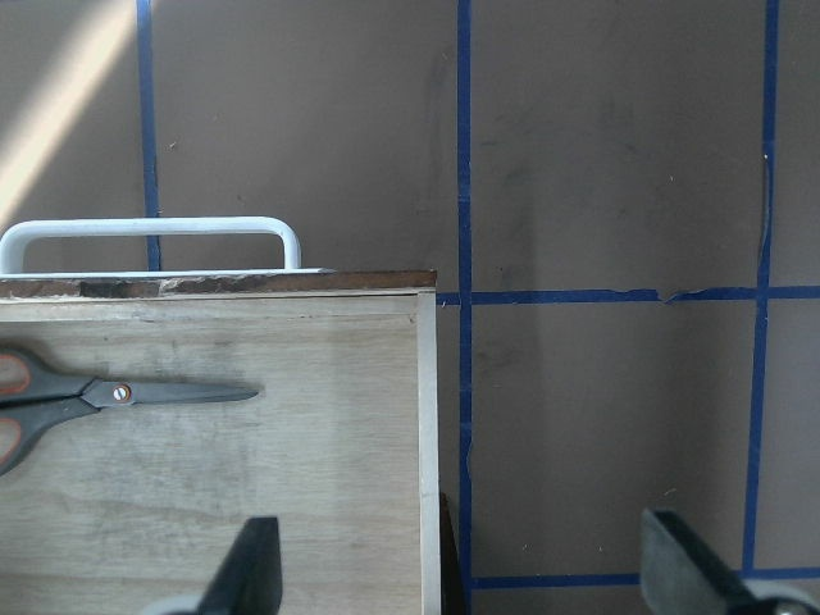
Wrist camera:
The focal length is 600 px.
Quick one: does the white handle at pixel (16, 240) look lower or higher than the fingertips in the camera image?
Higher.
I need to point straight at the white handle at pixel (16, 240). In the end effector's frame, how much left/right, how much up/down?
23.1cm to the left; 7.8cm up.
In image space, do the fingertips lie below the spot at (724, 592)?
No.
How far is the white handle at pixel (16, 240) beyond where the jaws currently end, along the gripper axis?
17.1cm.
